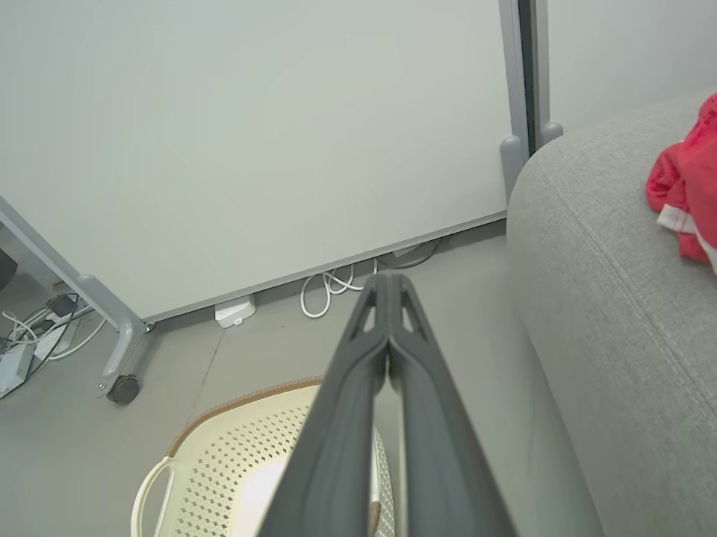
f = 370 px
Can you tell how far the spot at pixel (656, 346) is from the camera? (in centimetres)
20.4 cm.
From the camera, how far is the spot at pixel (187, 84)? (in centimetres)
59.1 cm.
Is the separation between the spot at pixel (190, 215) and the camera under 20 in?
No.
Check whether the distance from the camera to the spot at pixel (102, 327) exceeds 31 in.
Yes.
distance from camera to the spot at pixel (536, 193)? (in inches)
14.8 in.
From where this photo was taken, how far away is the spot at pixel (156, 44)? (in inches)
21.8 in.
